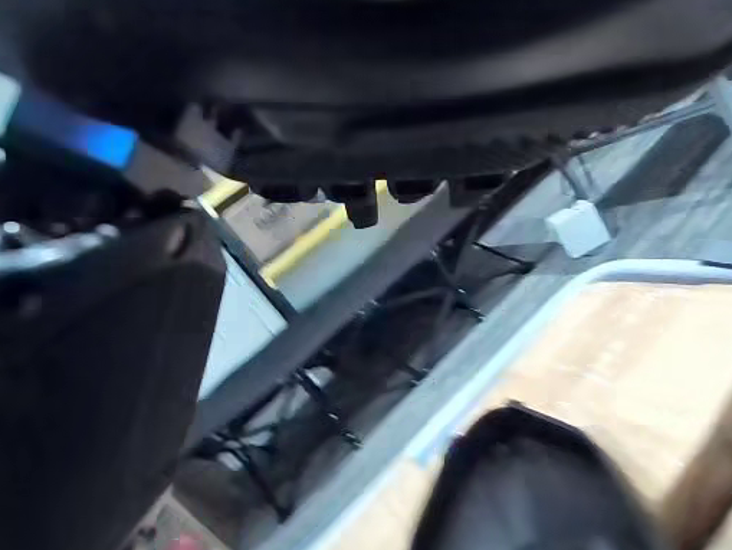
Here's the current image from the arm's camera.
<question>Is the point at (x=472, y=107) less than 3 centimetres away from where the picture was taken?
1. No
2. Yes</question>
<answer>1. No</answer>
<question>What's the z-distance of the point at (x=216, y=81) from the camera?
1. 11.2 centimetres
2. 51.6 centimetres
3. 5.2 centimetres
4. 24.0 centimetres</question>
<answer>3. 5.2 centimetres</answer>
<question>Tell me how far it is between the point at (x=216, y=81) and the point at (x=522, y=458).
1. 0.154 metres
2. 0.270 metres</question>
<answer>2. 0.270 metres</answer>
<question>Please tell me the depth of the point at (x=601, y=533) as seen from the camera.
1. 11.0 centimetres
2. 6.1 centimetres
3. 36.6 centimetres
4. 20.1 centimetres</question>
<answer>4. 20.1 centimetres</answer>
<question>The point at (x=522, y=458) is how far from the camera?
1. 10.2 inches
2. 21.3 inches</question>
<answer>1. 10.2 inches</answer>
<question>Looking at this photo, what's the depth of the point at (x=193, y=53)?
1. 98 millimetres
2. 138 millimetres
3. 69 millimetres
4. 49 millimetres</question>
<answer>4. 49 millimetres</answer>
